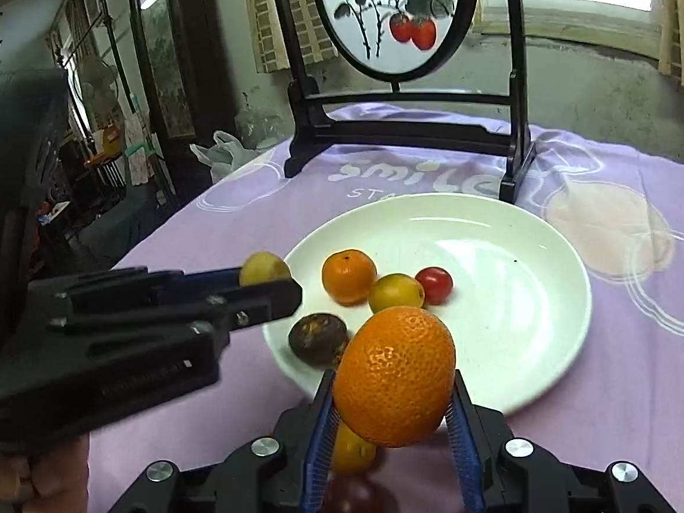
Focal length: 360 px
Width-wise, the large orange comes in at 0.034 m.
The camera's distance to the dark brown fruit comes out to 0.246 m.
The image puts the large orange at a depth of 0.095 m.
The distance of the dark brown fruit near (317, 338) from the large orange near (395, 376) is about 0.161 m.
